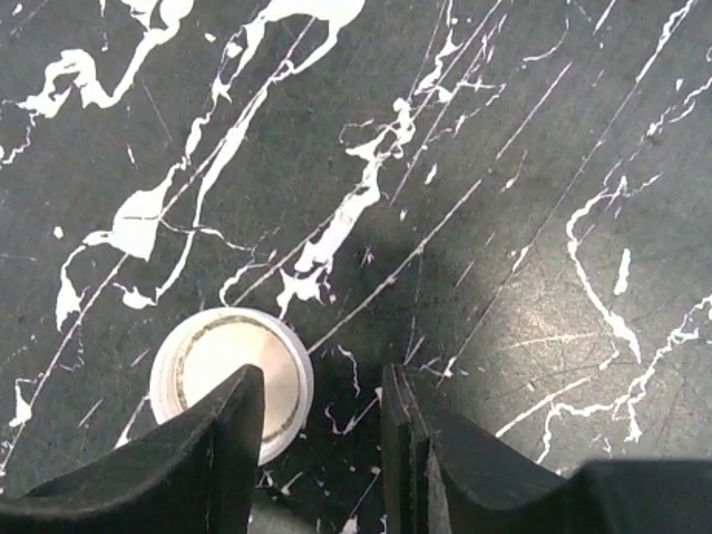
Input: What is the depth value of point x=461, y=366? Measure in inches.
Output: Roughly 5.9 inches
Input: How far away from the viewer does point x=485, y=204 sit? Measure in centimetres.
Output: Roughly 15.0 centimetres
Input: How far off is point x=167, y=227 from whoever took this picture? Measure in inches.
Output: Roughly 6.3 inches
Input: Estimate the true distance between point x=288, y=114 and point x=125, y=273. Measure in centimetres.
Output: Roughly 6.0 centimetres
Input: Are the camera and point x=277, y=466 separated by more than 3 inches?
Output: Yes
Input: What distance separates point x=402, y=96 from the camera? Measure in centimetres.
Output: Roughly 15.3 centimetres
